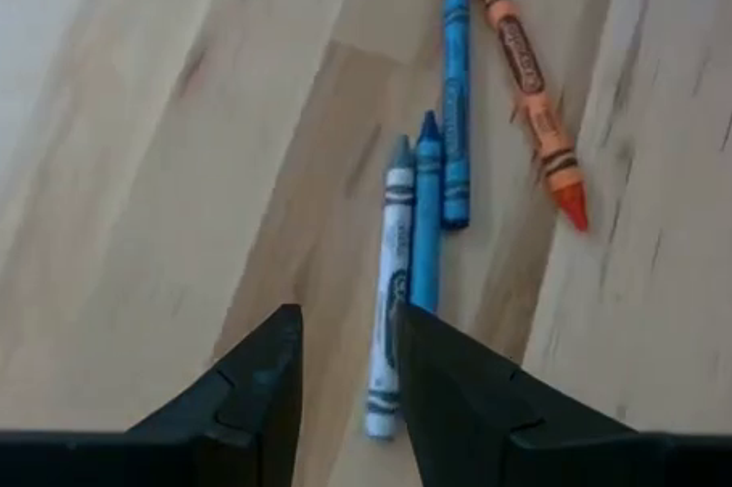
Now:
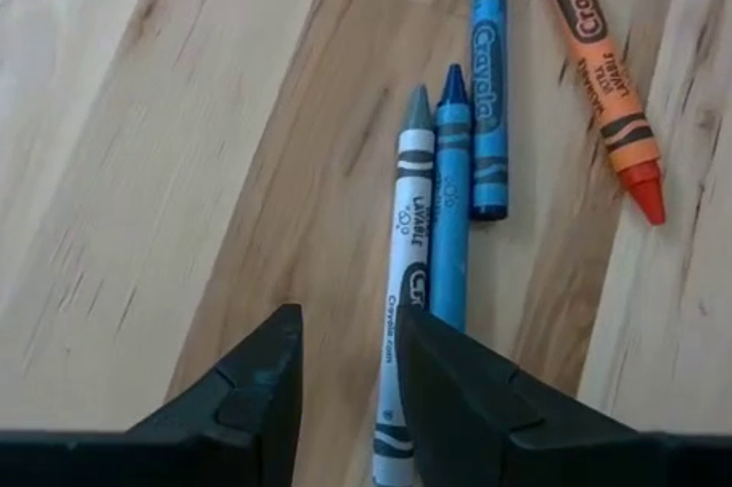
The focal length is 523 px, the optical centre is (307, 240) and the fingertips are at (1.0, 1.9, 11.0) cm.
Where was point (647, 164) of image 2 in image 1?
[574, 186]
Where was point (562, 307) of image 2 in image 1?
[511, 295]
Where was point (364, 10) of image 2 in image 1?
[360, 67]
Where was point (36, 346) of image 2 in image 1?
[106, 333]
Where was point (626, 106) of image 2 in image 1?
[558, 143]
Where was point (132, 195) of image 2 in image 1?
[181, 213]
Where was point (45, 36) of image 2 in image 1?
[113, 87]
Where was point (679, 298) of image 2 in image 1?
[600, 288]
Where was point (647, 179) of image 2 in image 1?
[575, 197]
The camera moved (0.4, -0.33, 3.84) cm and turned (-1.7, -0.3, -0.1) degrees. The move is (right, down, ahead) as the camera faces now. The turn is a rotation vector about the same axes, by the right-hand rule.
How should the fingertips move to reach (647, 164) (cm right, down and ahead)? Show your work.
Same point in image 1: (574, 186)
Lens distortion: small
With the camera's turn undone = (574, 186) rotated by (1.7, 0.3, 0.1) degrees = (579, 171)
Parallax in x = 579 - 647 = -68 px
Pixels from centre = 579 - 307 = 272 px
Depth = (focal length * move right - pixels from centre * move ahead) / parallax = (523 * 0.4 - 272 * 3.84) / (-68) = (209.2 - 1044.48) / (-68) = -835.28 / (-68) = 12.3 cm
Right of the camera = (x - centre x) * depth / focal length = (647 - 307) * 12.3 / 523 = 8.0 cm
Down from the camera = (y - centre y) * depth / focal length = (164 - 240) * 12.3 / 523 = -1.8 cm
Offset = (right, down, depth) - fingertips = (8.0, -1.8, 12.3) - (1.0, 1.9, 11.0) = (7.0, -3.7, 1.3) cm
Between the fingers? no
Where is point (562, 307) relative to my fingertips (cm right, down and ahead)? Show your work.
Same point in image 1: (511, 295)
Lens distortion: small
With the camera's turn undone = (511, 295) rotated by (1.7, 0.3, 0.1) degrees = (514, 280)
Parallax in x = 514 - 562 = -48 px
Pixels from centre = 514 - 307 = 207 px
Depth = (focal length * move right - pixels from centre * move ahead) / parallax = (523 * 0.4 - 207 * 3.84) / (-48) = (209.2 - 794.88) / (-48) = -585.68 / (-48) = 12.2 cm
Right of the camera = (x - centre x) * depth / focal length = (562 - 307) * 12.2 / 523 = 5.9 cm
Down from the camera = (y - centre y) * depth / focal length = (307 - 240) * 12.2 / 523 = 1.6 cm
Offset = (right, down, depth) - fingertips = (5.9, 1.6, 12.2) - (1.0, 1.9, 11.0) = (4.9, -0.3, 1.2) cm
Between the fingers? maybe
